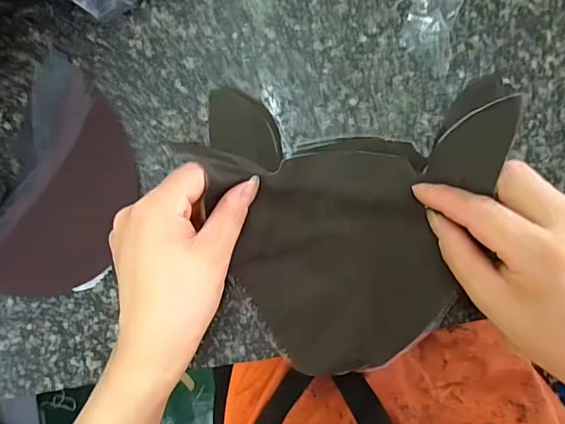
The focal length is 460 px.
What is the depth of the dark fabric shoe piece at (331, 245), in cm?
28.4
